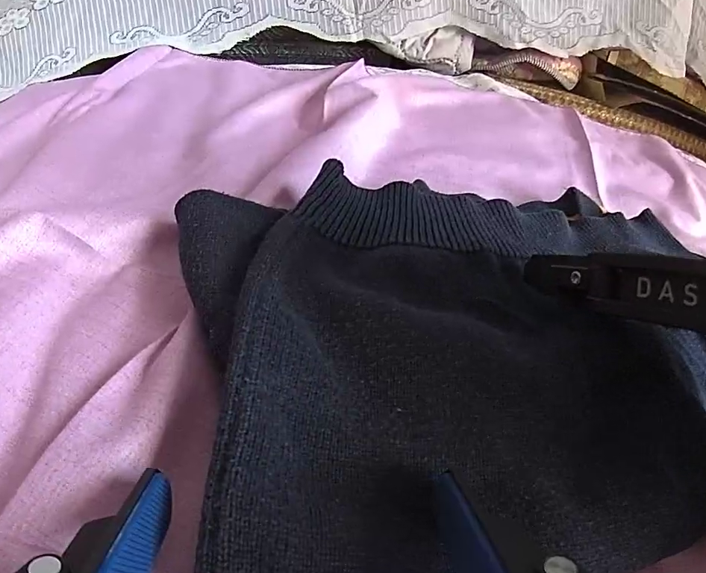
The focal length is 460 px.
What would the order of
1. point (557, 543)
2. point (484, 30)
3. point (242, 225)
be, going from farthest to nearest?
point (484, 30)
point (242, 225)
point (557, 543)

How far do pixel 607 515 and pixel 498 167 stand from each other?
28.2 cm

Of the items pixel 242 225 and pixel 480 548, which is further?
pixel 242 225

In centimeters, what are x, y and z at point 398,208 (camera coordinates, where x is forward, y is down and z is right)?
(21.9, -3.8, 2.2)

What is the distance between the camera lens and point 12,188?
0.734 feet

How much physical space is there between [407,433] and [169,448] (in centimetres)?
7.2

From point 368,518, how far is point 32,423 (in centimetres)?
11.8

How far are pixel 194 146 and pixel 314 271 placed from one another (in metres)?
0.20

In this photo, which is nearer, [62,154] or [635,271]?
[635,271]

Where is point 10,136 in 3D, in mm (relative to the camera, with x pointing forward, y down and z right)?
(325, -157, -309)

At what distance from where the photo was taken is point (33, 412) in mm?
129

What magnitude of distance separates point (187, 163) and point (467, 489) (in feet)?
0.93

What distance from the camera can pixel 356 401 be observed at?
0.13 meters

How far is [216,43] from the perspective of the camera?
50.9 centimetres

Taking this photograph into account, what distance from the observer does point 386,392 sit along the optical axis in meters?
0.13

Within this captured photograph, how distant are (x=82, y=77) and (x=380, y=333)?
1.642ft

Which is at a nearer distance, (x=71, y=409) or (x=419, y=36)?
(x=71, y=409)

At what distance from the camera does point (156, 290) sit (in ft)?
0.61

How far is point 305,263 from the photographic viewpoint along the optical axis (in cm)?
17.6

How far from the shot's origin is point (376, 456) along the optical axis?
0.12 m

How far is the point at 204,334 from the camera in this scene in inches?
6.20

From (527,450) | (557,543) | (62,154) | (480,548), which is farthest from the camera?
(62,154)

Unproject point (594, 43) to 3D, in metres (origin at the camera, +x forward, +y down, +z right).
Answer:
(0.480, -0.329, 0.319)
